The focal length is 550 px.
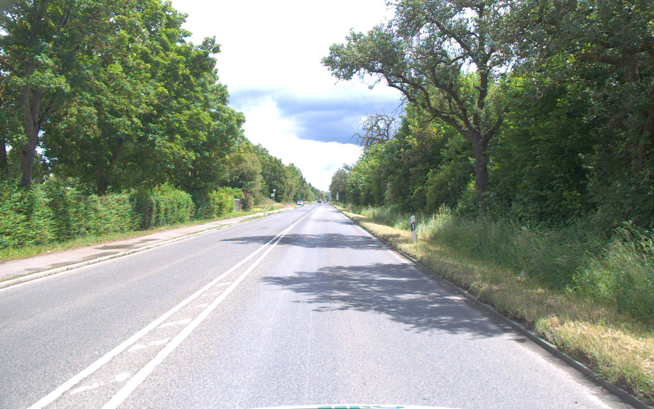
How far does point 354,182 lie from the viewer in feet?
248

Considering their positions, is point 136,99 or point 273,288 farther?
point 136,99

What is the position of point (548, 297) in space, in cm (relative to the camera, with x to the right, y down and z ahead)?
(314, 133, 797)

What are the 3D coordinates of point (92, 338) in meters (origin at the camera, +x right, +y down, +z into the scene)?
(-2.74, 1.49, 6.28)

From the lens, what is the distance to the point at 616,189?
11409 mm

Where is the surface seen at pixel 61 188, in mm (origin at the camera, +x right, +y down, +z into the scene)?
(-10754, -466, 21808)

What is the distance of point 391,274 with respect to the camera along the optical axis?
11942 millimetres

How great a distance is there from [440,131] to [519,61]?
91.3 ft

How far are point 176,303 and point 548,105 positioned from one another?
1008 cm

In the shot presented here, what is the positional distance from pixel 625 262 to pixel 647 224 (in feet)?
9.96

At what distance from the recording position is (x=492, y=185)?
22.0 m

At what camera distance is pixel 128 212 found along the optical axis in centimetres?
2796

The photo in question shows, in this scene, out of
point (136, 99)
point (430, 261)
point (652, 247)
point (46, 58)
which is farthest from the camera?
point (136, 99)

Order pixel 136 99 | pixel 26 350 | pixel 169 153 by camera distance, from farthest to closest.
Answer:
pixel 169 153
pixel 136 99
pixel 26 350

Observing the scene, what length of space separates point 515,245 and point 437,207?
18.2 m

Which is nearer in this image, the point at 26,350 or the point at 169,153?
the point at 26,350

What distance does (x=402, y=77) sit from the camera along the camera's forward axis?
71.0ft

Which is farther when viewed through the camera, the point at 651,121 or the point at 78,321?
the point at 651,121

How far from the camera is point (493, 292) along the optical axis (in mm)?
8318

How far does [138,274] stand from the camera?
40.2 ft

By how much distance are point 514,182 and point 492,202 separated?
1057 mm

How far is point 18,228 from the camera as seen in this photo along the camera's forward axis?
18.0m

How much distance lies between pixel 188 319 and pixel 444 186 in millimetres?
24116
